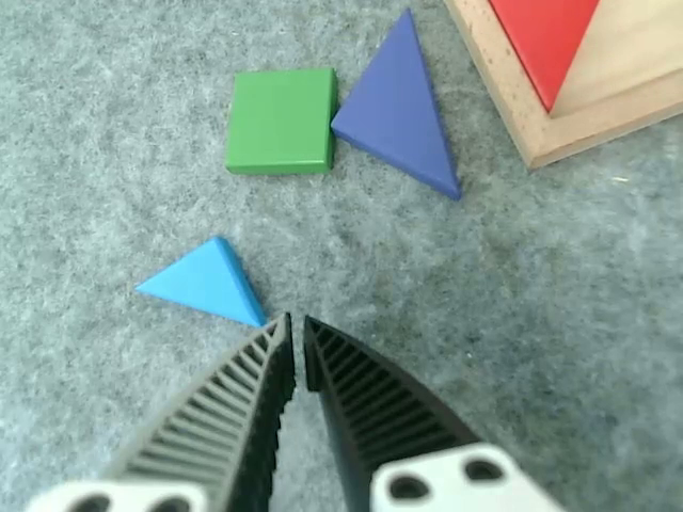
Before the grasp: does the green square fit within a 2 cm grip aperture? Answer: no
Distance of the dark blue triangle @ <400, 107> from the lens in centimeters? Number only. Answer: 15.5
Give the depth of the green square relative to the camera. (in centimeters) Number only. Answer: 16.1
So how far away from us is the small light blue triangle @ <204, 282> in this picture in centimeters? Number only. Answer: 15.0
